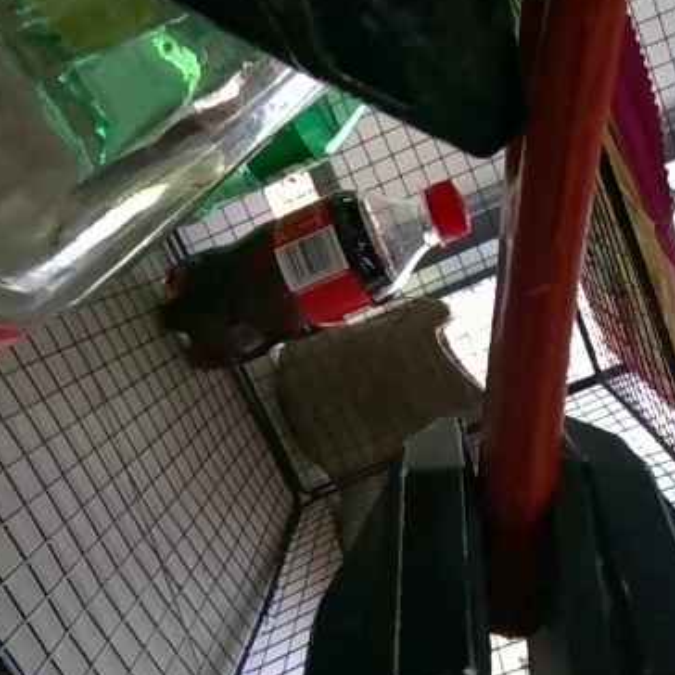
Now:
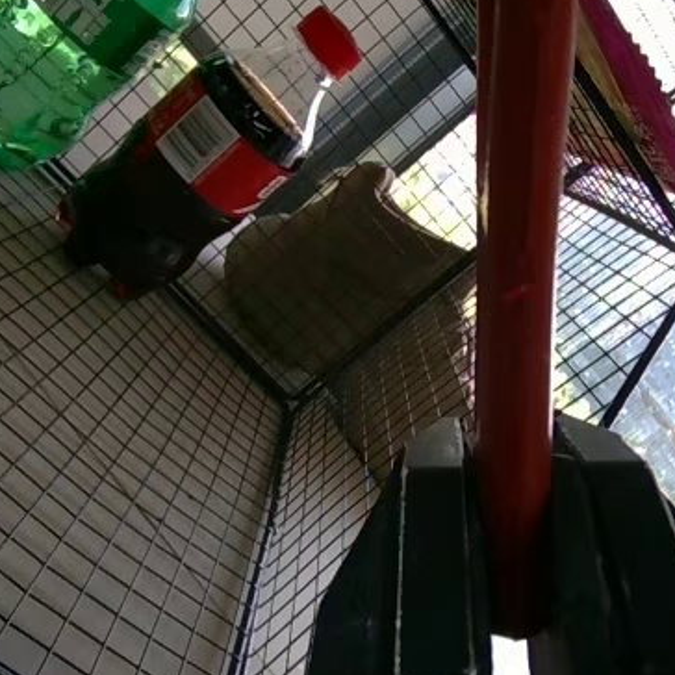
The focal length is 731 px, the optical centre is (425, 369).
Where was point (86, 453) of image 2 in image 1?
[136, 508]
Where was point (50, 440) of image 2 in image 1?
[113, 490]
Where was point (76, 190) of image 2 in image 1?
[188, 265]
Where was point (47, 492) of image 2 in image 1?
[101, 539]
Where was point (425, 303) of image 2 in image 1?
hidden
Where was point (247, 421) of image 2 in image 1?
[265, 506]
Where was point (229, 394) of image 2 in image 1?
[256, 475]
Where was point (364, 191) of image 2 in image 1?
[428, 329]
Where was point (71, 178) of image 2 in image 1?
[184, 252]
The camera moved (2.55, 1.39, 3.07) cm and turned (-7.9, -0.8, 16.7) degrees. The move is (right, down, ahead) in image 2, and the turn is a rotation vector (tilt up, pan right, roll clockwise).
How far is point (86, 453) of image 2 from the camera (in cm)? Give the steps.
In image 1: (136, 508)
Lens distortion: small
With the camera's turn undone = (136, 508) rotated by (7.9, 0.8, -16.7) degrees = (190, 480)
Parallax in x = 190 - 86 = 104 px
Pixels from centre = 190 - 425 = -235 px
Depth = (focal length * move right - pixels from centre * move ahead) / parallax = (731 * 2.55 - (-235) * 3.07) / 104 = (1864.05 - (-721.45)) / 104 = 2585.5 / 104 = 24.9 cm
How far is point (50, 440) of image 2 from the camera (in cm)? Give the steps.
In image 1: (113, 490)
Lens distortion: small
With the camera's turn undone = (113, 490) rotated by (7.9, 0.8, -16.7) degrees = (163, 470)
Parallax in x = 163 - 50 = 113 px
Pixels from centre = 163 - 425 = -262 px
Depth = (focal length * move right - pixels from centre * move ahead) / parallax = (731 * 2.55 - (-262) * 3.07) / 113 = (1864.05 - (-804.34)) / 113 = 2668.39 / 113 = 23.6 cm
